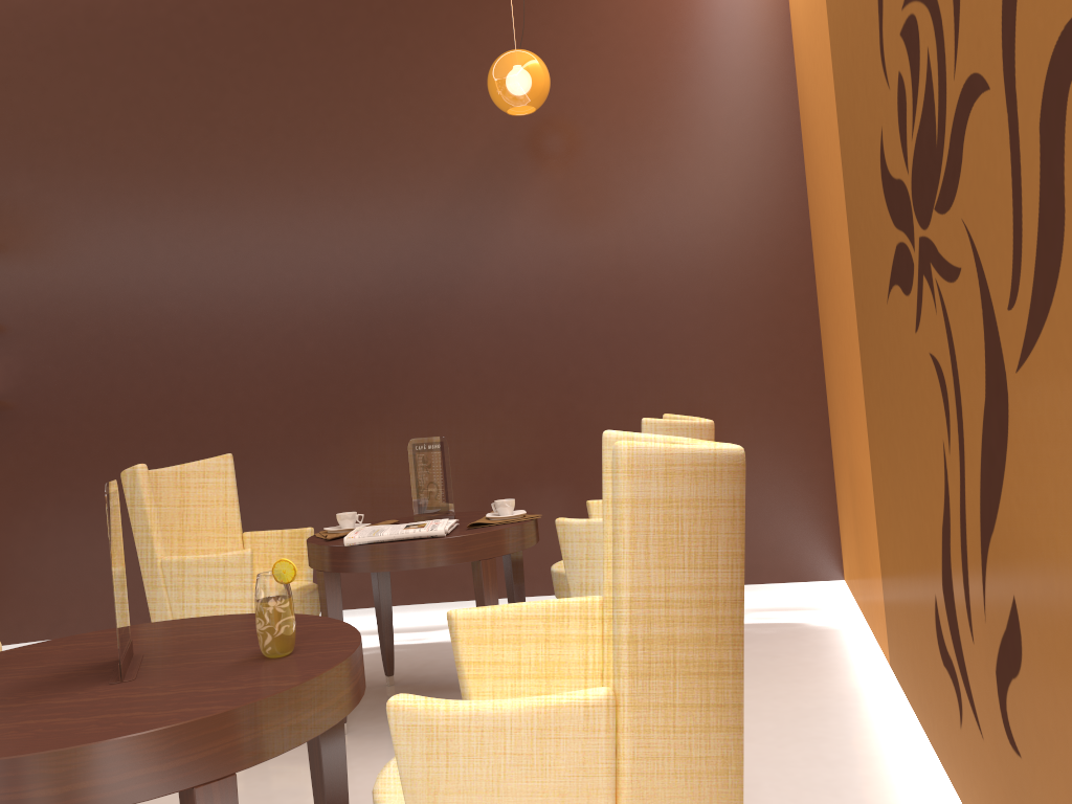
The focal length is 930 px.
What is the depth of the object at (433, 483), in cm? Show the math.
Edge pixels: (428, 436), (434, 516)
Real size ≈ 30.9 cm
Size in the image = √((434 - 428)² + (516 - 436)²) = 80 px
Depth = focal length · real size / size in the image = 930 · 30.9 / 80 = 359.2 cm
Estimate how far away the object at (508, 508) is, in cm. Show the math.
Edge pixels: (487, 519), (524, 510)
Real size ≈ 14.3 cm
Size in the image = √((524 - 487)² + (519 - 510)²) = 38 px
Depth = focal length · real size / size in the image = 930 · 14.3 / 38 = 350.0 cm
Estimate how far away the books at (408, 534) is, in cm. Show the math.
Edge pixels: (344, 536), (457, 525)
Real size ≈ 40.0 cm
Size in the image = √((457 - 344)² + (536 - 525)²) = 114 px
Depth = focal length · real size / size in the image = 930 · 40.0 / 114 = 326.3 cm
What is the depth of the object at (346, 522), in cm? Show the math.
Edge pixels: (323, 530), (365, 522)
Real size ≈ 16.5 cm
Size in the image = √((365 - 323)² + (530 - 522)²) = 43 px
Depth = focal length · real size / size in the image = 930 · 16.5 / 43 = 356.9 cm
